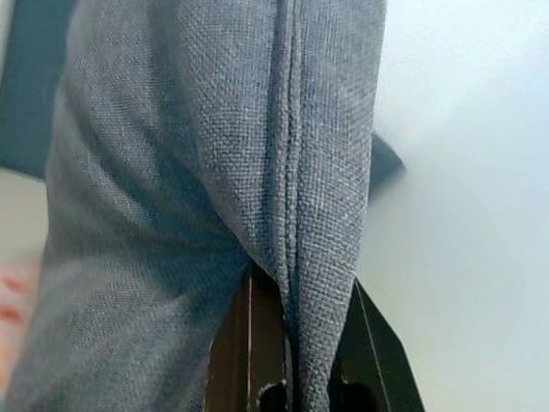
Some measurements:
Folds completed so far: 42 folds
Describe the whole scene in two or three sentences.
A piece of grey-blue woven cloth with a stitched seam hangs close to the camera, with dark gripper jaws at the bottom of the view. Behind it are a pale, plain surface on the right and a blurry teal shape. A blurred pale patch with red marks shows at the lower left.
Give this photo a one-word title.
Cloth
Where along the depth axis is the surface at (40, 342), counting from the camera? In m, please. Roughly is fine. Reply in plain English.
The surface at (40, 342) sits about 0.14 metres away.
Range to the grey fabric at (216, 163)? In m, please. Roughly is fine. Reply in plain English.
Maybe 0.08 metres.
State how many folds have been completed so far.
42 folds
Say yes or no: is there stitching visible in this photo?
Yes, there is a line of stitching.
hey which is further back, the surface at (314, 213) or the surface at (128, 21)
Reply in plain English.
I think the surface at (128, 21).
